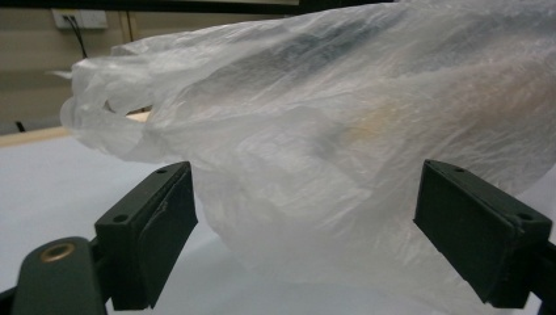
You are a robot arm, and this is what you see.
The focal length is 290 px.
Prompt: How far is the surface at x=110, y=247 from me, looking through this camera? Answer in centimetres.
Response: 6.4

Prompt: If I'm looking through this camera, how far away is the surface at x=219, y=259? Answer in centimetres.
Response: 22.3

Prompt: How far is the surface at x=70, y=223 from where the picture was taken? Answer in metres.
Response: 0.234

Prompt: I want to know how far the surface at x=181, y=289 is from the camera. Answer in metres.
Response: 0.200

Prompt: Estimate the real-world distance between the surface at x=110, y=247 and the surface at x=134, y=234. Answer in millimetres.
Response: 6

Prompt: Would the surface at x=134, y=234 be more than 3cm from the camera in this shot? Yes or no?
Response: yes

